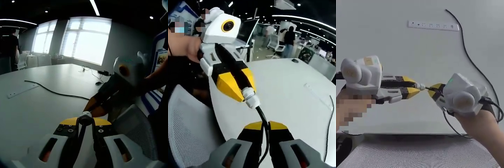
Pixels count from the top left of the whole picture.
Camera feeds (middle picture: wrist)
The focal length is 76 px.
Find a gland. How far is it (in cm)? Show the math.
Location: (251, 98)
Opposite edges: (244, 87), (256, 107)
Size in the image = sqrt((256 - 244)^2 + (107 - 87)^2) = 23 px
Real size ≈ 3.2 cm
Distance = focal length * real size / size in the image = 76 * 3.2 / 23 = 10.6 cm
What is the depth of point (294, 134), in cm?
23.9
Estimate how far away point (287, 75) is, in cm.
58.4
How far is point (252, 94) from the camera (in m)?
0.105
